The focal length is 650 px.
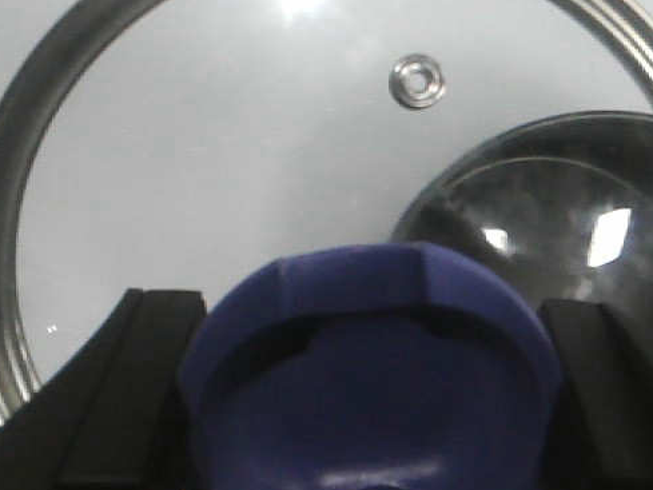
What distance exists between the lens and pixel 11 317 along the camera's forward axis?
0.174 m

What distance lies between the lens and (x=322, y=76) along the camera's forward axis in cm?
31.2

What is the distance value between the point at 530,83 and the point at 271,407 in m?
0.250

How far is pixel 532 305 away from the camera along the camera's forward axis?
27.0 cm

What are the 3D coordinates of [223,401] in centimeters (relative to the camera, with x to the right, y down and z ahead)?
(-1.4, 2.1, 9.2)

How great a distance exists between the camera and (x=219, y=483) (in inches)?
3.68

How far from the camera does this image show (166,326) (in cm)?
10.1

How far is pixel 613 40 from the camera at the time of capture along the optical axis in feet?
0.556

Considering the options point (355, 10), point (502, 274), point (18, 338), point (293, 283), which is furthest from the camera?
point (355, 10)

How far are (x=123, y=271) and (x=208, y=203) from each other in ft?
0.171

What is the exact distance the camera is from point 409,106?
1.021 feet

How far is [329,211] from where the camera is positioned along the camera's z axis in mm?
318

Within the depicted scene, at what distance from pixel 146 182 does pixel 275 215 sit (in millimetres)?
64

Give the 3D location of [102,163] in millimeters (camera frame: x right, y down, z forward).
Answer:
(-108, -40, 322)

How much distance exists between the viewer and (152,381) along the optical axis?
90 mm

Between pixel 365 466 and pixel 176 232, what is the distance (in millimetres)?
245

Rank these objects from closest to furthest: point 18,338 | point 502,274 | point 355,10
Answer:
1. point 18,338
2. point 502,274
3. point 355,10

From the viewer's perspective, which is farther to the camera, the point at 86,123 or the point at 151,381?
the point at 86,123

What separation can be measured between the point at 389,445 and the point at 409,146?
23.4 centimetres

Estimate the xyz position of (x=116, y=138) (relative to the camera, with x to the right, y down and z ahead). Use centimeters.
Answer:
(-10.1, -5.2, 32.0)

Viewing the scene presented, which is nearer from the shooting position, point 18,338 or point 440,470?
point 440,470

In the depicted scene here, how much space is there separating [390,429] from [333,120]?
0.236 metres

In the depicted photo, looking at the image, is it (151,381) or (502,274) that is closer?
(151,381)
